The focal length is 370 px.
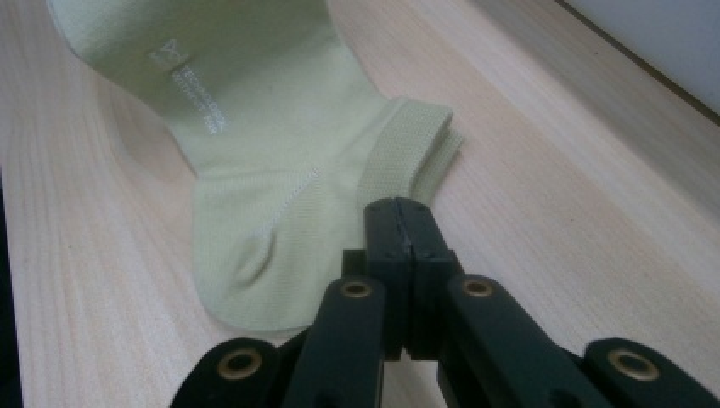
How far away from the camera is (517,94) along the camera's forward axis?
0.480ft

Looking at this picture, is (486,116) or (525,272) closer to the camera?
(525,272)

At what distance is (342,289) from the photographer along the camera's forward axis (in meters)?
0.064

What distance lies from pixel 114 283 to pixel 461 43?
16.5 centimetres

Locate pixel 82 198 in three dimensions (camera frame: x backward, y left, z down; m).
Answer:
(-0.143, 0.108, -0.002)

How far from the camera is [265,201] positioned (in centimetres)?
11.6

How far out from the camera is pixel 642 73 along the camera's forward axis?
0.475 feet

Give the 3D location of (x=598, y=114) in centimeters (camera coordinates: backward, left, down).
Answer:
(-13.9, -9.0, -3.4)

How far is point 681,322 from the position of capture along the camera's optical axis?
0.105 meters

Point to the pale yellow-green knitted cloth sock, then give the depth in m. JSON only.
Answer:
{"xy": [255, 170], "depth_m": 0.125}

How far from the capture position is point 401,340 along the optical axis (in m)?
0.071

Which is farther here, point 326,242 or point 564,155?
point 564,155

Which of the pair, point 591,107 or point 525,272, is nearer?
point 525,272

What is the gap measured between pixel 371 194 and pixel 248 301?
50 mm

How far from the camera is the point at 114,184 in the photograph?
14.5cm

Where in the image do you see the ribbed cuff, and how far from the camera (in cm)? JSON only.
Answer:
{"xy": [408, 153], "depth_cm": 10.8}

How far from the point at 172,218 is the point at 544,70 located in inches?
6.19

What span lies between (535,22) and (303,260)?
146mm

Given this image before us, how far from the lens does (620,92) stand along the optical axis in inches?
5.59
